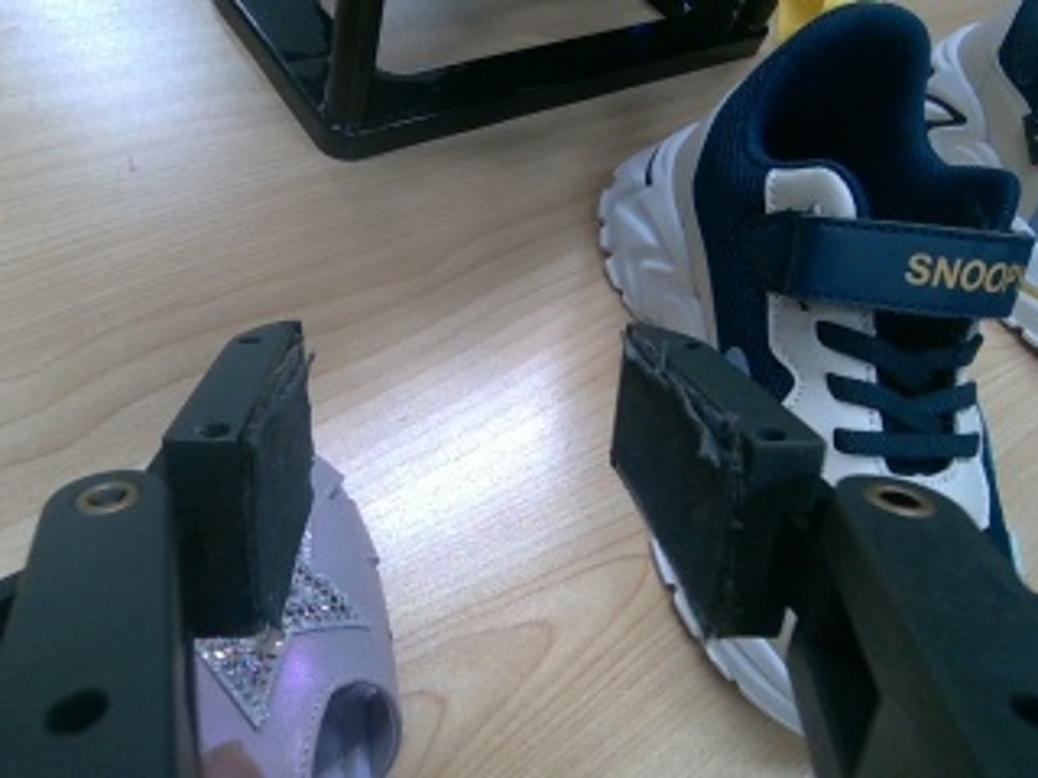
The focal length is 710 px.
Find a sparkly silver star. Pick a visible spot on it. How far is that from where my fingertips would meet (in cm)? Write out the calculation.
Where the fingertips would meet: at (448, 358), depth ≈ 10.8 cm
Sparkly silver star: at (244, 659), depth ≈ 12.8 cm
Forward = object depth - fingertip depth = 12.8 - 10.8 = 2.0 cm
Right of the fingertips ≈ -3.6 cm
Down from the fingertips ≈ 5.4 cm
Total distance = sqrt(forward^2 + right^2 + down^2) = sqrt(2.0^2 + (-3.6)^2 + 5.4^2) = 6.8 cm
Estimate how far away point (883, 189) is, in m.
0.22
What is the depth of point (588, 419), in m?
0.23
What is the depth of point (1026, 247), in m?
0.17
